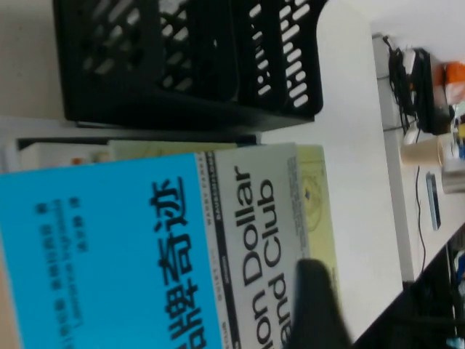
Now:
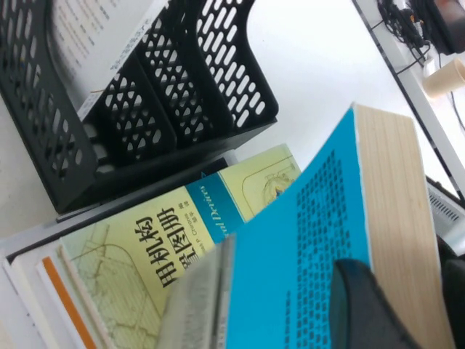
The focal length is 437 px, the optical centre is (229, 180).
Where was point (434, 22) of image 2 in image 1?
[425, 99]
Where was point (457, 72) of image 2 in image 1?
[437, 152]
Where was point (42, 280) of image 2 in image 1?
hidden
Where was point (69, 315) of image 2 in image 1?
hidden
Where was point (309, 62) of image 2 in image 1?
[328, 83]
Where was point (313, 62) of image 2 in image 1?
[332, 84]
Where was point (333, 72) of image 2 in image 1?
[343, 102]
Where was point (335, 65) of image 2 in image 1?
[346, 96]
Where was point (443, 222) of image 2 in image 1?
out of view
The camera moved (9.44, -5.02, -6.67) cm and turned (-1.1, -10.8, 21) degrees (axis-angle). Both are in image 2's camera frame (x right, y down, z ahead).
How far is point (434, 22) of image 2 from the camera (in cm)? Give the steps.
Same point in image 1: (425, 99)
Lens distortion: small
Without the rotation = (425, 99) rotated by (1.1, 10.8, -21) degrees = (483, -7)
Disparity in x = 483 - 434 = 49 px
Pixels from centre = 483 - 229 = 254 px
Depth = (focal length × move right - pixels from centre × move ahead) / disparity = (437 × 9.44 - 254 × (-6.67)) / 49 = (4125.28 - (-1694.18)) / 49 = 5819.46 / 49 = 118.8 cm
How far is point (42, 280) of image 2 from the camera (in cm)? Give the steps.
Same point in image 1: hidden, so can't triangulate
Depth by eye ≈ 31.8 cm
